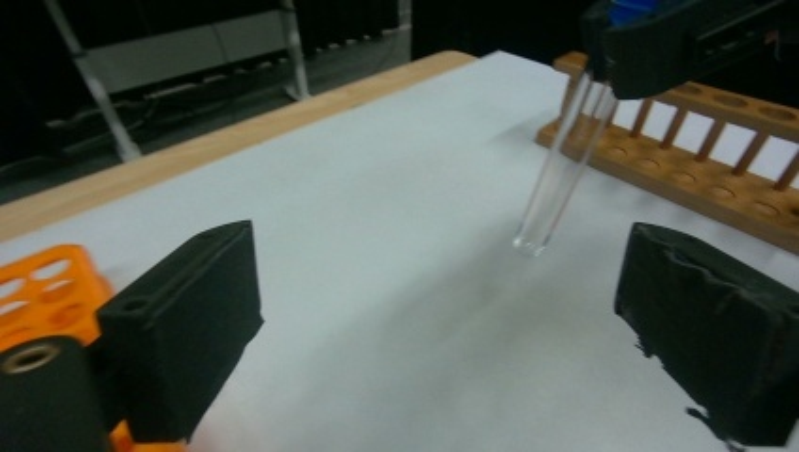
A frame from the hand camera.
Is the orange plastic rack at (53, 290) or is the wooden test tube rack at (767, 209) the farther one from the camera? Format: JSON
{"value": "wooden test tube rack"}
